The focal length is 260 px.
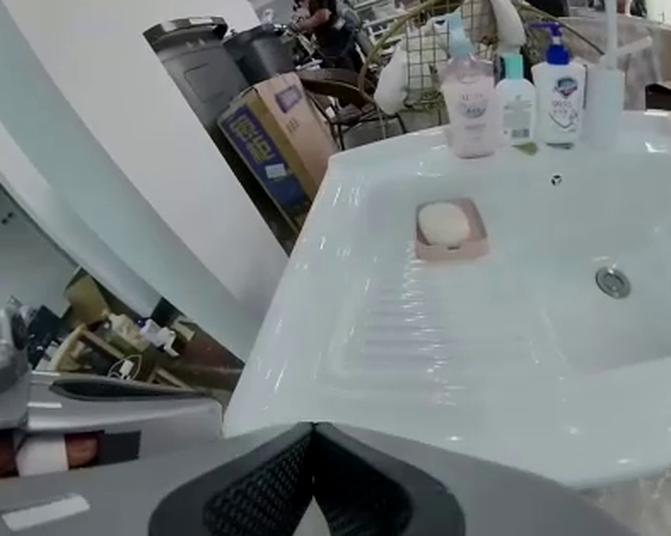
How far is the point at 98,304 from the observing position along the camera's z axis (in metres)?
1.060

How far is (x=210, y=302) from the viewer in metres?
0.538

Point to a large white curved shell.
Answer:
(87, 106)

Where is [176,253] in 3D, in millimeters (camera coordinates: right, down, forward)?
(-294, -33, 433)

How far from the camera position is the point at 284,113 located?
2.598 ft

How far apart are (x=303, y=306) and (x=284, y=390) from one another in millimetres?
85

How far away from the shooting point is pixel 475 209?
0.329 m

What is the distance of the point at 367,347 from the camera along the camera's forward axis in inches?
8.22

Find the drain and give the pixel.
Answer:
[615,282]

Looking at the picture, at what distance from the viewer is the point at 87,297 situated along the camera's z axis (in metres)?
1.068

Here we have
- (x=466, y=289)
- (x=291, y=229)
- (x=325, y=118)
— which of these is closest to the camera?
(x=466, y=289)

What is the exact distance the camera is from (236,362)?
898mm

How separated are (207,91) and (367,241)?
0.871 meters

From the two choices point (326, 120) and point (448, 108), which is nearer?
point (448, 108)

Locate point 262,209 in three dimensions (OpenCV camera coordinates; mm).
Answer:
(-269, -223, 934)

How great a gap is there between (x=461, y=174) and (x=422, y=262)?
0.527 feet

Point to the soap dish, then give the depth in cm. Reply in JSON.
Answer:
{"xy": [453, 246], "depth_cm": 29.0}

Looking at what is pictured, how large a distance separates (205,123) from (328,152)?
0.561 meters

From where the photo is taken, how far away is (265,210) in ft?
3.088

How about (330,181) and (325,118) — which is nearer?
(330,181)
